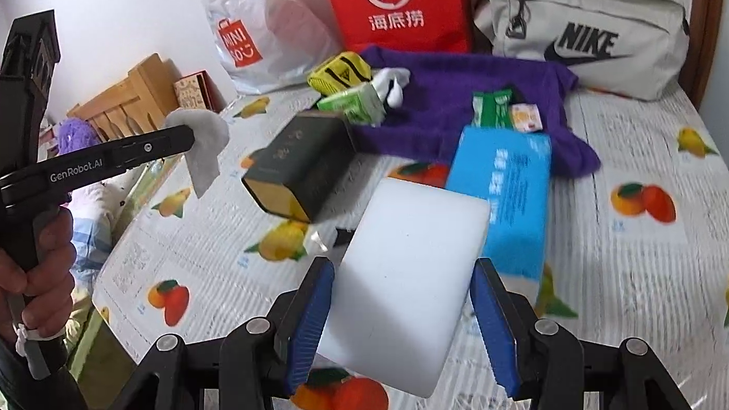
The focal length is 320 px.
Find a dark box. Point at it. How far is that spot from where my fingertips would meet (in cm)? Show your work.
Where the fingertips would meet: at (405, 271), depth ≈ 12.9 cm
Dark box: at (296, 173), depth ≈ 30.5 cm
Forward = object depth − fingertip depth = 30.5 − 12.9 = 17.6 cm
Right of the fingertips ≈ -10.6 cm
Down from the fingertips ≈ -4.6 cm
Distance = √(forward² + right² + down²) = √(17.6² + (-10.6)² + (-4.6)²) = 21.1 cm
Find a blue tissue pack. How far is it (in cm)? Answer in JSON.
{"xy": [500, 166], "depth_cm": 26.1}
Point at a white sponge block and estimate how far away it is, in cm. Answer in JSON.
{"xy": [402, 276], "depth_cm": 11.3}
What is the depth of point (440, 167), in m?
0.360
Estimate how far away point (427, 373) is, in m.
0.099
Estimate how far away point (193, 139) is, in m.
0.186
